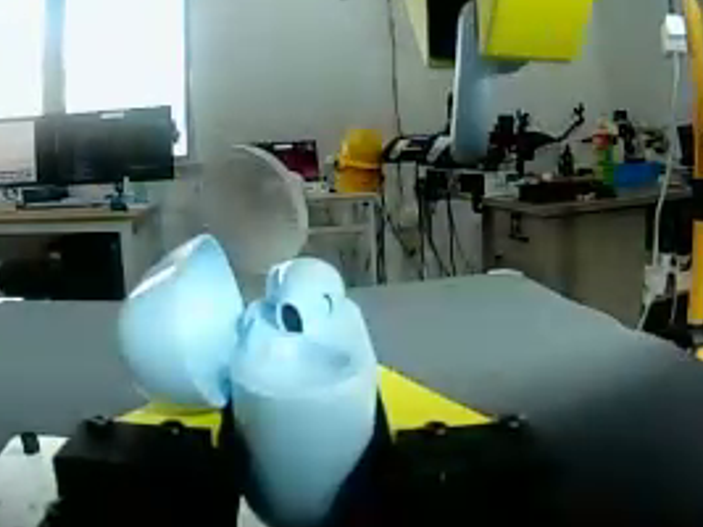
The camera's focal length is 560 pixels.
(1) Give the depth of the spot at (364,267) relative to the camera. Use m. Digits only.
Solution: 2.63
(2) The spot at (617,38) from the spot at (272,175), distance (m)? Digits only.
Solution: 2.56
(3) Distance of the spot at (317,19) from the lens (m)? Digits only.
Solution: 2.65
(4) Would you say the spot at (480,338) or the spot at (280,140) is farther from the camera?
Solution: spot at (280,140)
